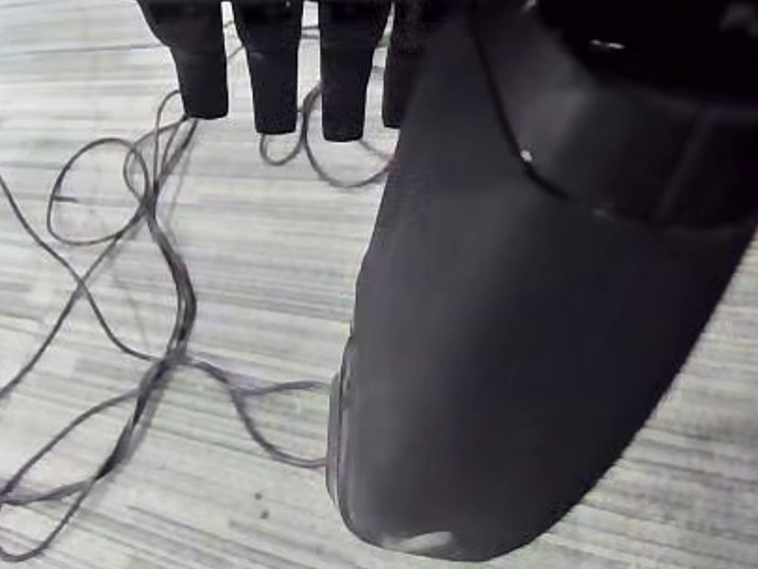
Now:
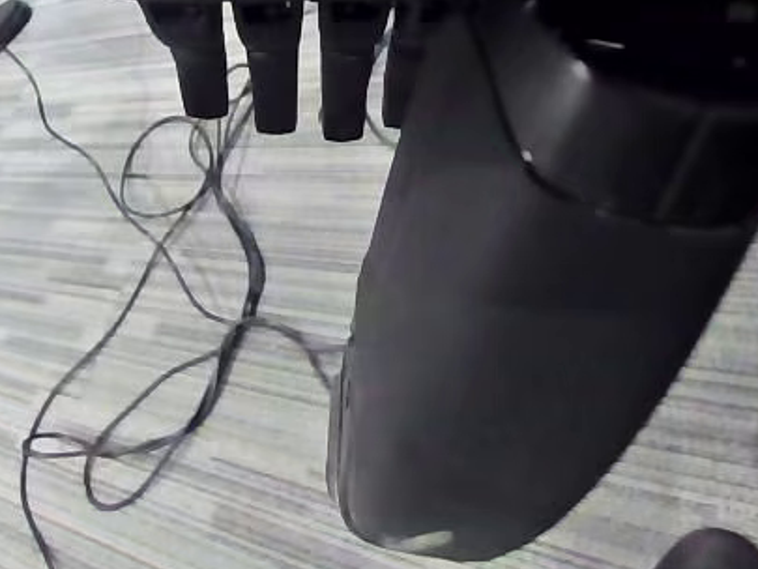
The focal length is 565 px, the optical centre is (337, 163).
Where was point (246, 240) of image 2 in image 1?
[178, 273]
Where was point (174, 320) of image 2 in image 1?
[97, 356]
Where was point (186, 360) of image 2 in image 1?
[105, 399]
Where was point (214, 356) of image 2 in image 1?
[134, 396]
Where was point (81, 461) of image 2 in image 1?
out of view
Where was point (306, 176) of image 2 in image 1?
[243, 209]
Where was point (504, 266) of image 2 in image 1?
on the gripper
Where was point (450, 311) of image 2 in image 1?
on the gripper
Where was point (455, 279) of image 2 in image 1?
on the gripper
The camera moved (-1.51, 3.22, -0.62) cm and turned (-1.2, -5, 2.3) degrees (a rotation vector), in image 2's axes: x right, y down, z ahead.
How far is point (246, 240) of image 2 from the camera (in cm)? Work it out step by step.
In image 1: (178, 273)
Lens distortion: small
Corrected for the turn = (178, 273) rotated by (1.2, 5, -2.3) degrees = (235, 264)
Shift in y = 264 - 240 = 24 px
Pixels from centre = 264 - 163 = 101 px
Depth = (focal length × move down - pixels from centre × move ahead) / shift = (565 × 3.22 - 101 × (-0.62)) / 24 = (1819.3 - (-62.62)) / 24 = 1881.92 / 24 = 78.4 cm
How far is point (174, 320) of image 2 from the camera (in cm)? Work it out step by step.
In image 1: (97, 356)
Lens distortion: small
Corrected for the turn = (97, 356) rotated by (1.2, 5, -2.3) degrees = (162, 345)
Shift in y = 345 - 320 = 25 px
Pixels from centre = 345 - 163 = 182 px
Depth = (focal length × move down - pixels from centre × move ahead) / shift = (565 × 3.22 - 182 × (-0.62)) / 25 = (1819.3 - (-112.84)) / 25 = 1932.14 / 25 = 77.3 cm
